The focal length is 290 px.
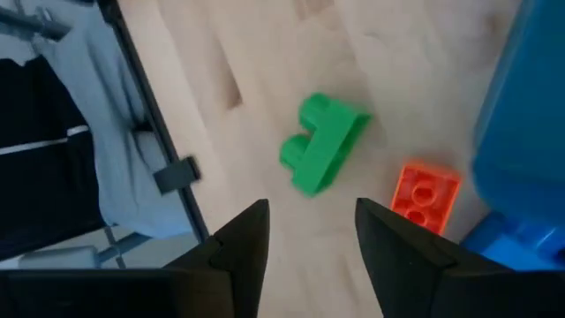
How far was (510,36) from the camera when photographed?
0.149 metres

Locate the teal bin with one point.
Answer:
(529, 115)

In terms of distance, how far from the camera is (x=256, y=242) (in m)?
0.079

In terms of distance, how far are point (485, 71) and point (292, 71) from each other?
0.119 meters

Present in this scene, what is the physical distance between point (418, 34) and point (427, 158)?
76 millimetres

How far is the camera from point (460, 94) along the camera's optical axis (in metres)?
0.166

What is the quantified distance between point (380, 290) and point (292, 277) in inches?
6.99

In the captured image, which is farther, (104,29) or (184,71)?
(104,29)

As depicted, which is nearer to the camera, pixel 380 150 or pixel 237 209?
pixel 380 150

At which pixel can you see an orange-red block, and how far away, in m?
[426,197], 0.167 m

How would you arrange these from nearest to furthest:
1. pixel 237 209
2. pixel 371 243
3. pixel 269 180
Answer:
pixel 371 243 < pixel 269 180 < pixel 237 209

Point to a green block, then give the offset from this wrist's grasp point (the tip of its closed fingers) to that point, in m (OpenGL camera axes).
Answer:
(322, 150), offset (0.014, 0.025, -0.068)

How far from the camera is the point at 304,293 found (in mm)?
246

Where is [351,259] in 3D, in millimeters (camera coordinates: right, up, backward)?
(53, -76, -219)

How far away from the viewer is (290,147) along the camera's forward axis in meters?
0.195

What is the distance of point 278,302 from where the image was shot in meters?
0.261

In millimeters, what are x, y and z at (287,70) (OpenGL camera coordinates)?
(3, 66, -210)

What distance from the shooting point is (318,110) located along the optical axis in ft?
0.584

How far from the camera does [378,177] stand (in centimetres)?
19.7

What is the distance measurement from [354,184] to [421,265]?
145mm
